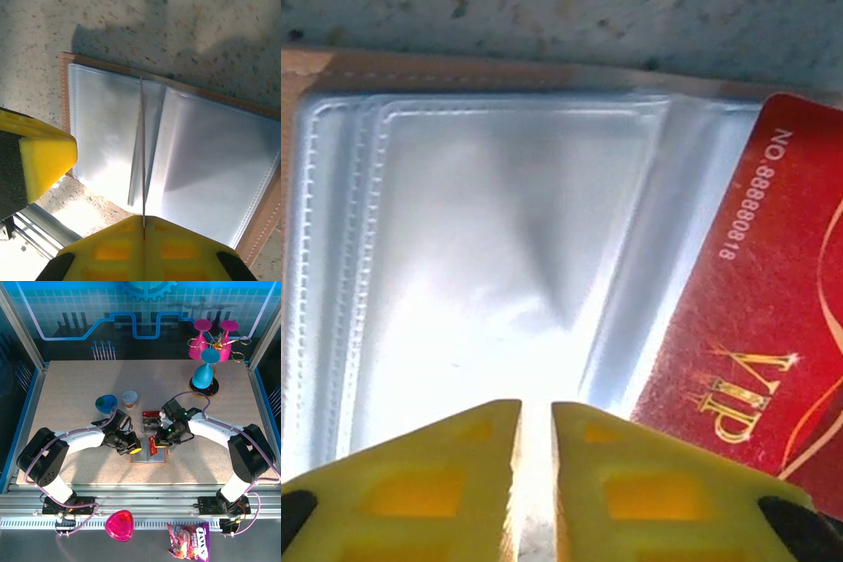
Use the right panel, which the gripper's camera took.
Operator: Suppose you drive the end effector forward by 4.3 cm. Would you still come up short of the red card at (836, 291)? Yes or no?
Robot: no
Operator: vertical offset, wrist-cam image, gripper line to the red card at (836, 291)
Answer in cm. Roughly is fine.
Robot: 1 cm up
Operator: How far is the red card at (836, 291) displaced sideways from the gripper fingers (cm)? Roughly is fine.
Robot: 6 cm to the right
